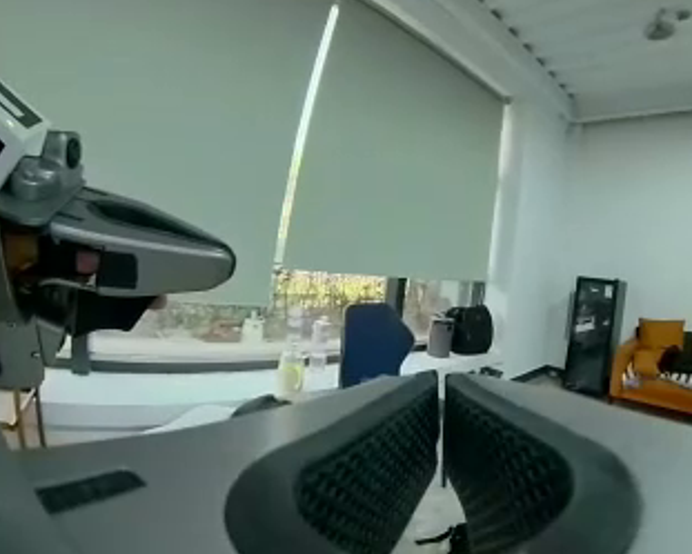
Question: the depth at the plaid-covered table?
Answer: no plaid-covered table in this image

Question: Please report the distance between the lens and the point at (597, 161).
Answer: 296 cm

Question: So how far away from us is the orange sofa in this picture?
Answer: 179 cm

